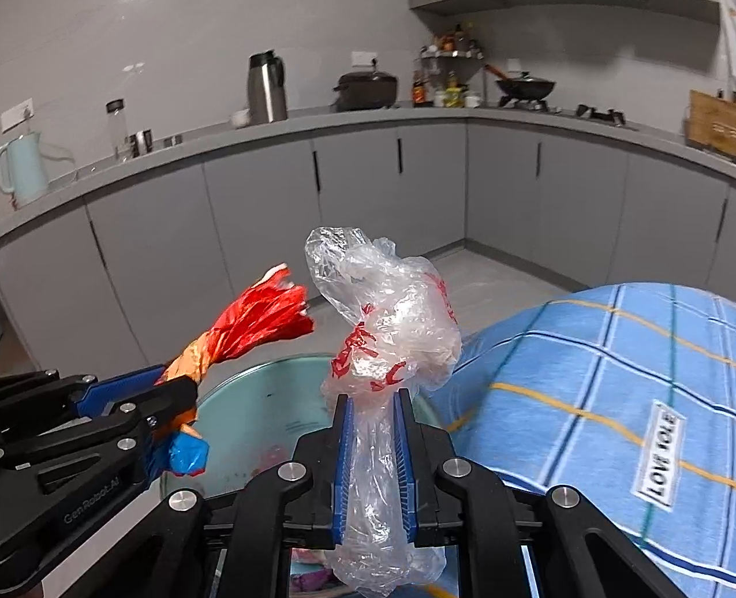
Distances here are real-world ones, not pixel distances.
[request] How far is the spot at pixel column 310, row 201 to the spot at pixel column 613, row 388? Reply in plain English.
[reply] approx 1.165 m
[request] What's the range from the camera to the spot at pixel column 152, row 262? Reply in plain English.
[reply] Approximately 0.967 m.
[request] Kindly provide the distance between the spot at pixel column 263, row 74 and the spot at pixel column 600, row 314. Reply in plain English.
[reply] Best guess: 1.142 m.
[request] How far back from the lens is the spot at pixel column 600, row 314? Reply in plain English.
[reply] It's about 0.304 m away.
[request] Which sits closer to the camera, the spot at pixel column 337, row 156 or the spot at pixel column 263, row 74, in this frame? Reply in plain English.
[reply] Going with the spot at pixel column 263, row 74.
